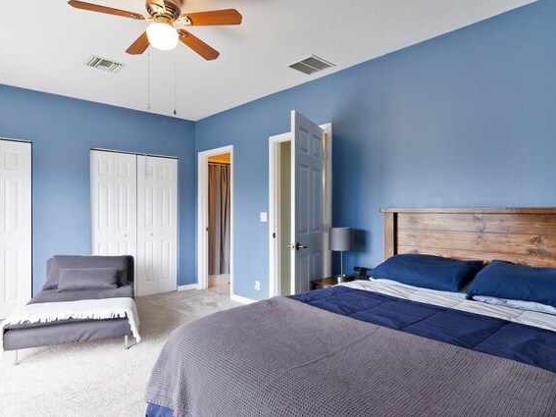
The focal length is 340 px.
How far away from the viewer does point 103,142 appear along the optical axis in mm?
4577

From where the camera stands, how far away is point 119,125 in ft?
15.5

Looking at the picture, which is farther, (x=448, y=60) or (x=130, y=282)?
(x=130, y=282)

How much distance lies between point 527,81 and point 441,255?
4.40ft

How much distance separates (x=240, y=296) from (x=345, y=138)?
8.43ft

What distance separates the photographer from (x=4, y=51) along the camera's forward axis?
301cm

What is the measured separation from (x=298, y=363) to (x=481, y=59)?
8.33 ft

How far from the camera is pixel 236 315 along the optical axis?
1.72 meters

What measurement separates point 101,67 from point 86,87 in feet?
2.46

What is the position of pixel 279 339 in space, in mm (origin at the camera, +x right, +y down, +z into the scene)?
(8, 550, 1416)

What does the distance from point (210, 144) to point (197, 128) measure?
1.68ft

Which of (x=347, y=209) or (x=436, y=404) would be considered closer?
(x=436, y=404)

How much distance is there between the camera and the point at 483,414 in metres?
0.90

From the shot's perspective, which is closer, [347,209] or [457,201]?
[457,201]

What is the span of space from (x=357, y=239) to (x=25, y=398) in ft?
9.22

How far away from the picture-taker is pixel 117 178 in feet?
15.3

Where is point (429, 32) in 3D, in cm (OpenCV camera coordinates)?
(119, -139, 267)

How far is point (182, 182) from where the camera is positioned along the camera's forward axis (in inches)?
210

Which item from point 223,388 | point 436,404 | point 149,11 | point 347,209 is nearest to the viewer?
point 436,404

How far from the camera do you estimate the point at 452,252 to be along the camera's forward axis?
2.61 m

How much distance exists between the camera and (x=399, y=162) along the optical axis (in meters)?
2.96

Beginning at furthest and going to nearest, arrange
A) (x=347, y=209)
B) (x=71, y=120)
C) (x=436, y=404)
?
(x=71, y=120), (x=347, y=209), (x=436, y=404)

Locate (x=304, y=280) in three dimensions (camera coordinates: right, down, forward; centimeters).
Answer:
(24, 66, 310)
